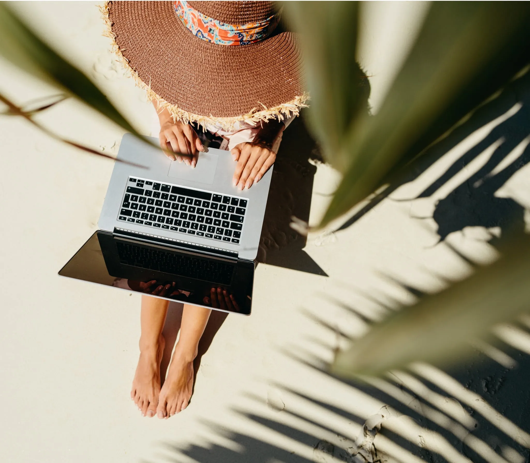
distance from camera to the laptop at column 176, row 230, in centimeters? Answer in a sentence.
Looking through the camera, the laptop at column 176, row 230 is about 106.5 cm away.
What's the distance from my viewpoint to the spot at column 30, row 116, in centimeters? Answer in a sentence.
From the lens, the spot at column 30, row 116 is about 133.0 cm away.
Compute the depth of the laptop keyboard at column 183, row 210 in camera coordinates. Use centimeters. Answer in a sentence.
The camera is separated from the laptop keyboard at column 183, row 210 by 107.4 cm.
Tell me the distance from the camera to the spacebar key at column 191, row 192. Use centimeters. Answer in a sentence.
The camera depth at the spacebar key at column 191, row 192 is 108.3 cm.
Quick one: the spot at column 37, row 1 nearer the lens than the laptop hinge at column 178, row 243? (Y/N)
N
